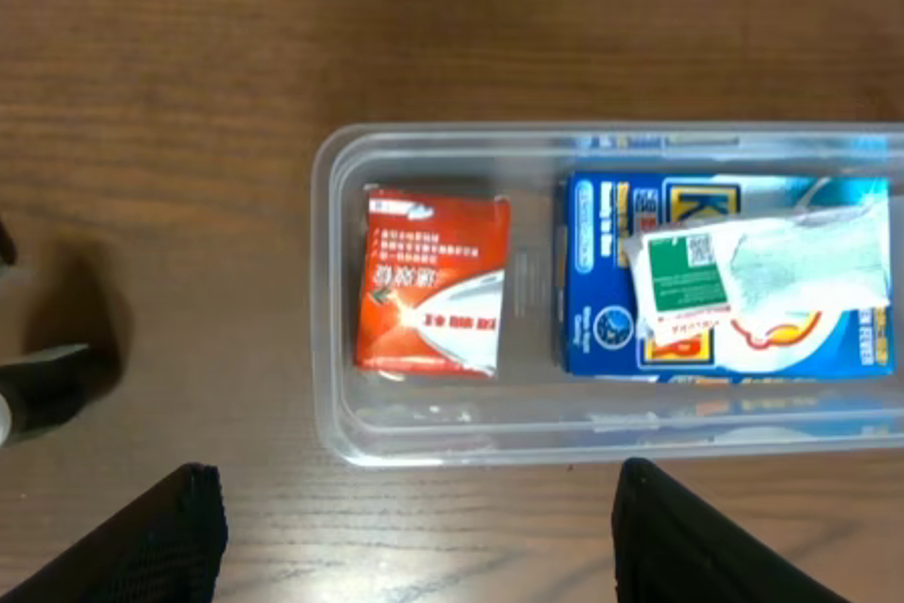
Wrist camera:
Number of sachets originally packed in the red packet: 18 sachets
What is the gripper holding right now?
The gripper isn't holding anything.
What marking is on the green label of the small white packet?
A QR code
How much does the wrist need to advance for the fingertips to be even with the blue carton at (604,303)? Answer in a sentence.
The axial distance from the jaws to the blue carton at (604,303) is 21.4 cm.
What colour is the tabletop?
The tabletop is brown.
How much distance separates the camera from the orange-red packet at (434,279)? Answer in a sentence.
Looking through the camera, the orange-red packet at (434,279) is about 31.1 cm away.
Looking at the gripper, is the blue carton at (604,303) off to its left or its right? Answer in a sentence.
Compared with the jaws, the blue carton at (604,303) is off to the right.
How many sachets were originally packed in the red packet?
The red packet originally had 18 sachets.
